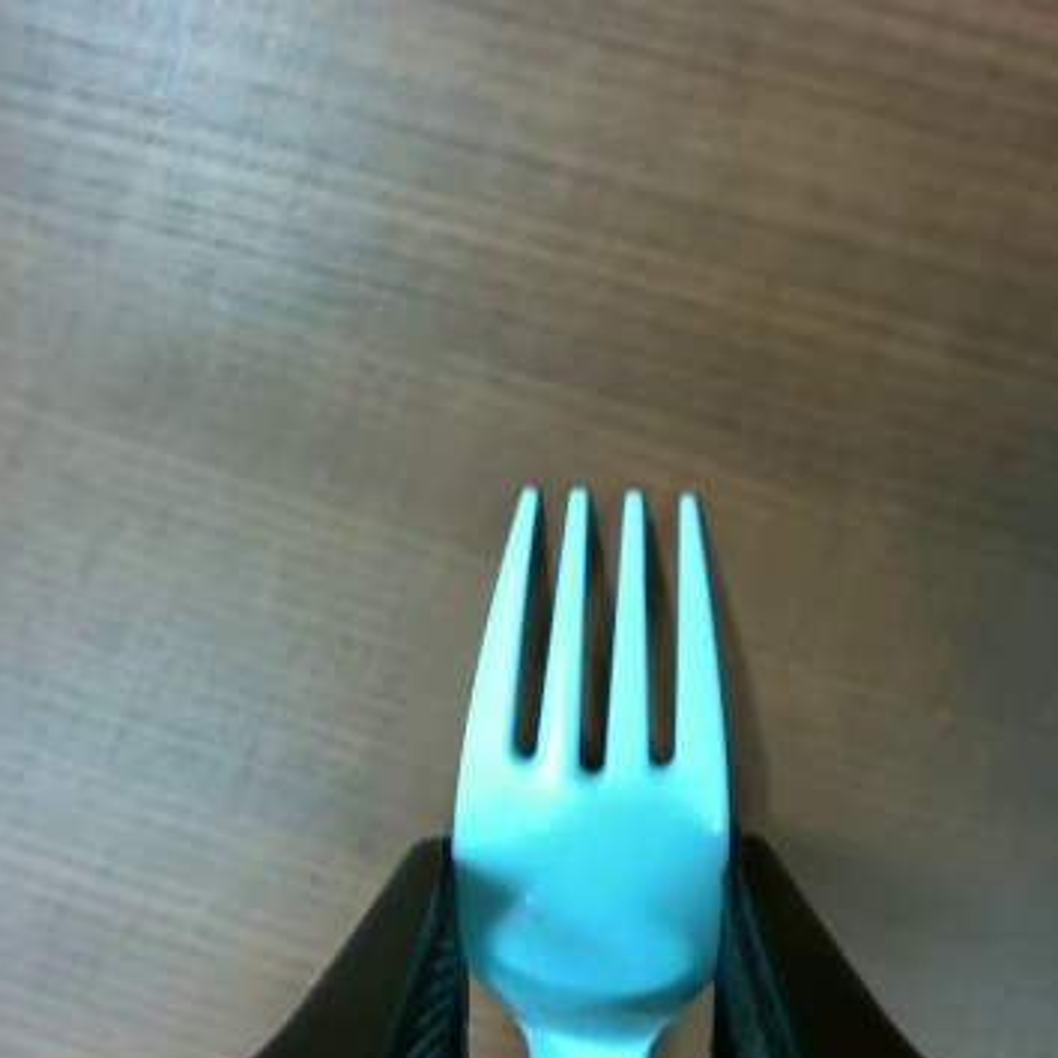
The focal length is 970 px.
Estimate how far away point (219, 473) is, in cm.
9.2
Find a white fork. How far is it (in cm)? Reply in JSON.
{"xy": [587, 850], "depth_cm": 8.7}
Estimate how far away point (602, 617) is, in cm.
9.1
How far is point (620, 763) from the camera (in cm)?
8.7
